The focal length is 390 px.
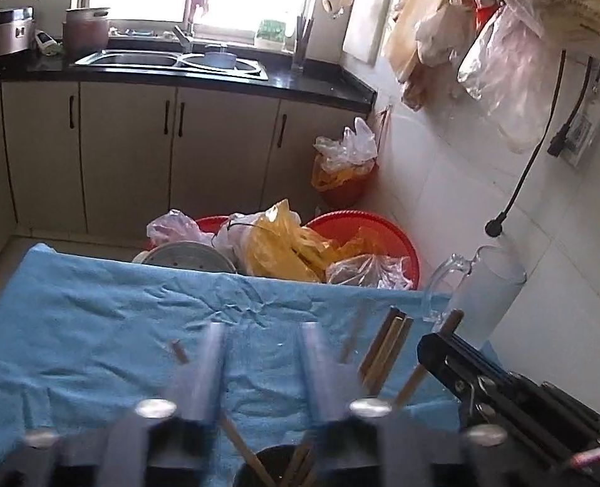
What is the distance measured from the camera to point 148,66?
4.070 feet

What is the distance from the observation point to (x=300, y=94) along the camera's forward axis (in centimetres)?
129.6

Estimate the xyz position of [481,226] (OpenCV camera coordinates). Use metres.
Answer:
(0.386, -0.034, 0.754)

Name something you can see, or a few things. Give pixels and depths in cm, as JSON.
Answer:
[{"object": "worktop", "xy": [78, 338], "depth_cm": 37.9}]

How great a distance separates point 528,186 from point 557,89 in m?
0.19

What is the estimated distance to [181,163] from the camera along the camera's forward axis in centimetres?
138.1

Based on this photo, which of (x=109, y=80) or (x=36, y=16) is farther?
(x=36, y=16)

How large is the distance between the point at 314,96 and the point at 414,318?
98.8 cm

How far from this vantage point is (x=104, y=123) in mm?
1229

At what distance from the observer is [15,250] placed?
135.7 cm

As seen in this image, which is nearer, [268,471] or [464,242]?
[268,471]

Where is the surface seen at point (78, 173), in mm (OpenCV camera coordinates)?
(-869, -278, 1324)

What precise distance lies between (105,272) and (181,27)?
153.3 cm

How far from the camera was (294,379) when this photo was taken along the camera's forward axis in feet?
1.38

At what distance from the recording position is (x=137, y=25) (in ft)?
5.12

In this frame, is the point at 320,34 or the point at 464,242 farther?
the point at 320,34

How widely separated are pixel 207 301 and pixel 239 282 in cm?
5.9

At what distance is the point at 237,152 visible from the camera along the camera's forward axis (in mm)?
1388
